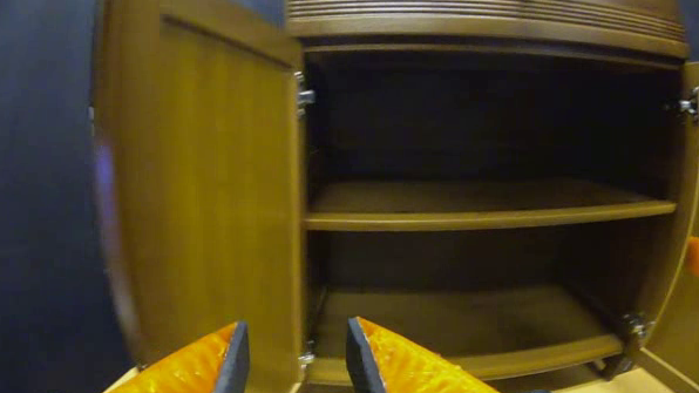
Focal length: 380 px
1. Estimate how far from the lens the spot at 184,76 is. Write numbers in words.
Nineteen centimetres
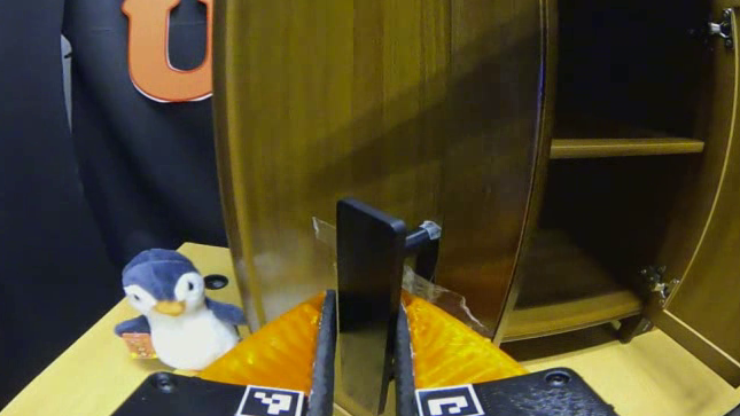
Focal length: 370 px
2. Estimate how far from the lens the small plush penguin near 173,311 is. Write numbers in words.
Thirty-seven centimetres
